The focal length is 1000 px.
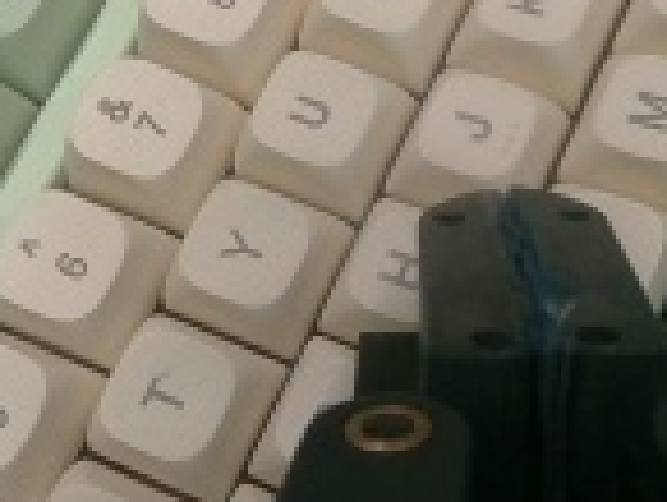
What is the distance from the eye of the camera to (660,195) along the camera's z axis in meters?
0.111

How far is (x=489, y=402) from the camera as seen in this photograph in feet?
0.267

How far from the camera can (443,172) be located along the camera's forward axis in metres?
0.117

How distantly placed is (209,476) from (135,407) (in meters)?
0.011

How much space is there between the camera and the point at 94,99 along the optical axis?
126 mm

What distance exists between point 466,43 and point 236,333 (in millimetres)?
45

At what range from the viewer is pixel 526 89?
120 mm

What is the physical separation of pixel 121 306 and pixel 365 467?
5.4 centimetres

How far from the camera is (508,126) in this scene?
0.118 m

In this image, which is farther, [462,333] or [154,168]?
[154,168]

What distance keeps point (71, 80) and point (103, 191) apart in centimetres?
2.0

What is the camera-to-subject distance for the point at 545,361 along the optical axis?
0.265 ft

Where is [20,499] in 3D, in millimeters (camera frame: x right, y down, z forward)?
(-34, 28, 113)

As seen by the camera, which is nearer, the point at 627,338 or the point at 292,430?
the point at 627,338

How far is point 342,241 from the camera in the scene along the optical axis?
0.119 metres

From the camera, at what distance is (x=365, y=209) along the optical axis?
0.397ft

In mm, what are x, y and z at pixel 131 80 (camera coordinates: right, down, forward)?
(-24, -20, 126)

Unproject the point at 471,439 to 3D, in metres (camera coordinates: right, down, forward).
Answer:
(0.011, 0.015, 0.075)

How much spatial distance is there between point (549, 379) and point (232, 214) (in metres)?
0.051

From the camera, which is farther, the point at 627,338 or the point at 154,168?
the point at 154,168

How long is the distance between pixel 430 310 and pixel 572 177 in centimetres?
3.6
